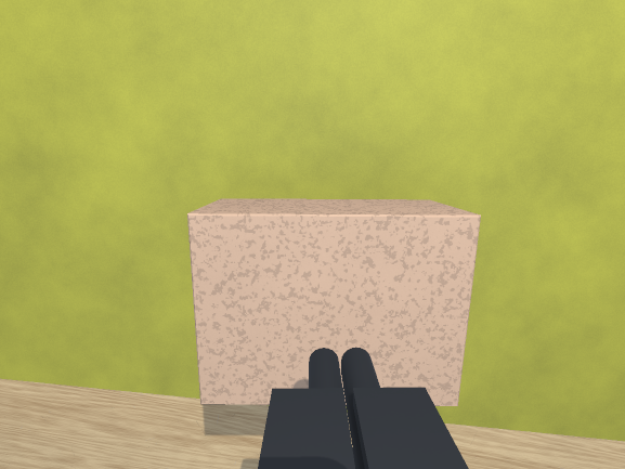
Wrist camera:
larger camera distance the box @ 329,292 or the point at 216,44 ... The point at 216,44.
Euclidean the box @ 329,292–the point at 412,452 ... 8.7 cm.
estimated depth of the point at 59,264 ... 22.6 cm.
